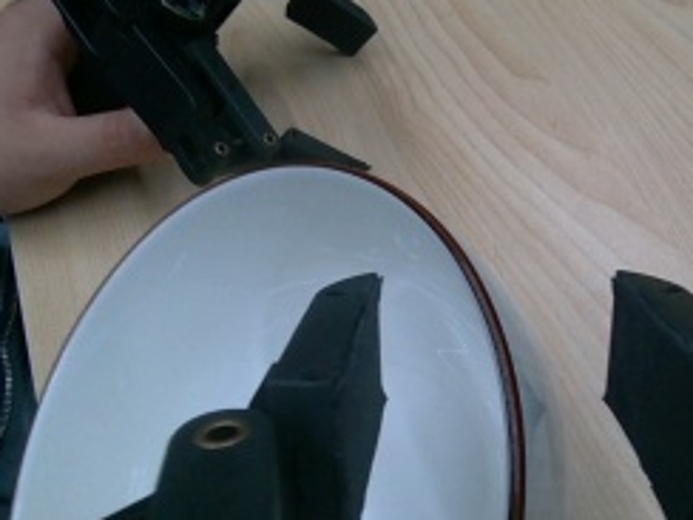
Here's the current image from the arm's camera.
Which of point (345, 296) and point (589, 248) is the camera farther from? point (589, 248)
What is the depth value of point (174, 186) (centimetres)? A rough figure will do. 30 centimeters
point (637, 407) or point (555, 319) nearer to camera point (637, 407)
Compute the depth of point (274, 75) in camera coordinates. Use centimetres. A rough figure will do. 33 centimeters
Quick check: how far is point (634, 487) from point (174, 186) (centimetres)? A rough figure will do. 23 centimeters
